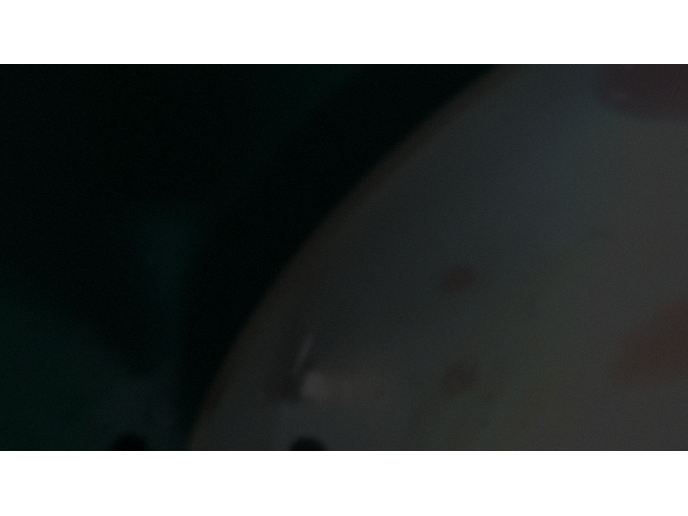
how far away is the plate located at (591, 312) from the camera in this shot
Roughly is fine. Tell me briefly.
It's 0.11 m away.

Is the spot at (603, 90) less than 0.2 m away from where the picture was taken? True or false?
True

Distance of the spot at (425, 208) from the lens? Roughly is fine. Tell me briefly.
The depth is 0.10 m.

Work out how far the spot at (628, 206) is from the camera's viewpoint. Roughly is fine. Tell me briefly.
I'd say 0.10 m.

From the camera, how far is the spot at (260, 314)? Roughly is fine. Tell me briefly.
Close to 0.10 m.

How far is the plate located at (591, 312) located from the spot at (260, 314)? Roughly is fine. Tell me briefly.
That's roughly 0.05 m.

